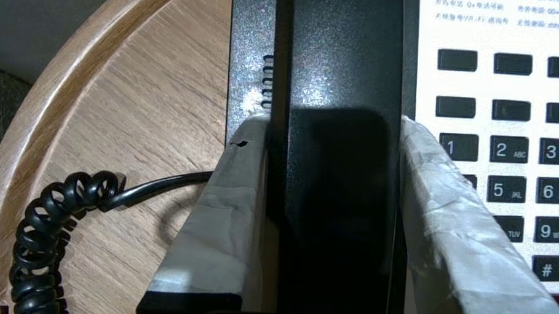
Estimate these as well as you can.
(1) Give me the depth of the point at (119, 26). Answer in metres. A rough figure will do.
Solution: 0.19 metres
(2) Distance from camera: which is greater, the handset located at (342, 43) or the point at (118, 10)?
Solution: The point at (118, 10)
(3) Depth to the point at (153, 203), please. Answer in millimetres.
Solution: 190 millimetres
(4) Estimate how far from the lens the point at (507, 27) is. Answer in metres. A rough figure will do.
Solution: 0.14 metres
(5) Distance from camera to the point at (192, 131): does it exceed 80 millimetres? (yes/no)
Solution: Yes
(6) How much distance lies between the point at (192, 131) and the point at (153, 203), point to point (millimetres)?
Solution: 39 millimetres
